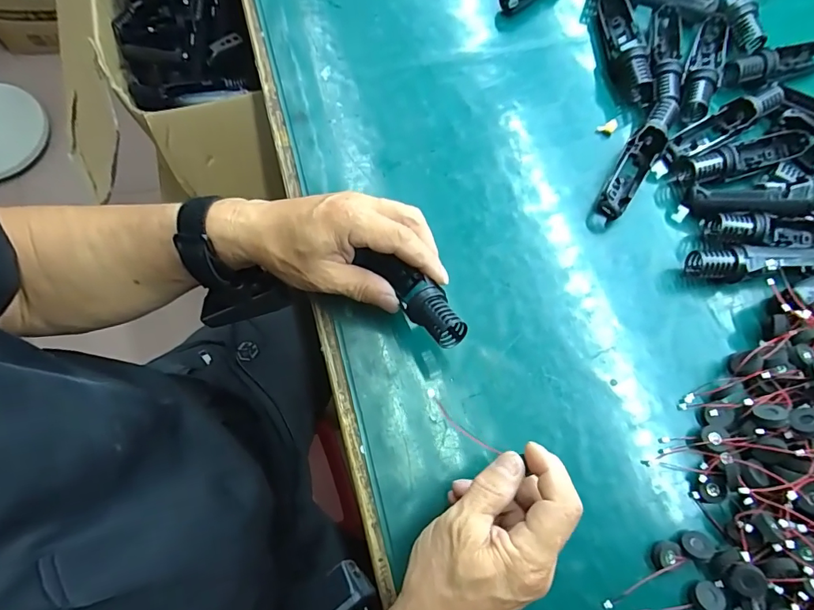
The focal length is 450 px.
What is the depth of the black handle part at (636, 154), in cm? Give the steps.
Edge pixels: (675, 99), (599, 216)
Real size: about 12.5 cm
Size in the image = sqrt((675 - 599)^2 + (216 - 99)^2) = 140 px
Distance from the camera = focal length * real size / size in the image = 450 * 12.5 / 140 = 40.2 cm
